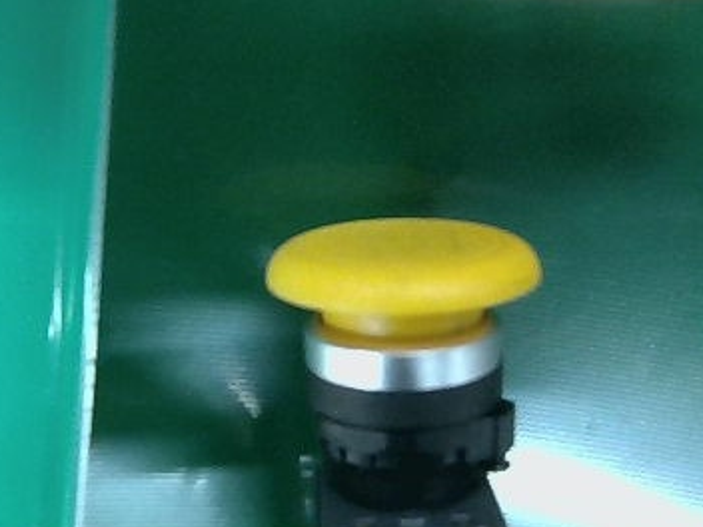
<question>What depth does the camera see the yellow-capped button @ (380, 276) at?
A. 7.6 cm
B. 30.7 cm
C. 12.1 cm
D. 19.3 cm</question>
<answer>C</answer>
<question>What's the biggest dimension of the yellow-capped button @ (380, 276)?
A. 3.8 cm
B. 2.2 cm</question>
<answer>A</answer>
